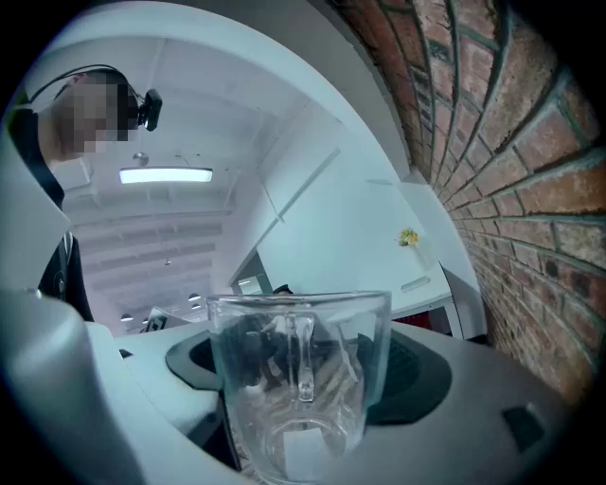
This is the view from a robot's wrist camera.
**How far into the scene is point [380, 181], counting from the camera? Answer in feet. Leave out the unit.**
3.3

**Distance of point [339, 271] from the lens? Answer in feet. Leave out the unit.**
5.0

**Calculate the distance from point [345, 148] to point [193, 298]. Answer in feet. Leave out the unit.**
22.7

**Along the viewing direction, how far away is point [345, 148]? Answer in feet. Leave out the unit.**
3.7

**Check if point [327, 117] is closer to camera than point [230, 164].**
Yes.

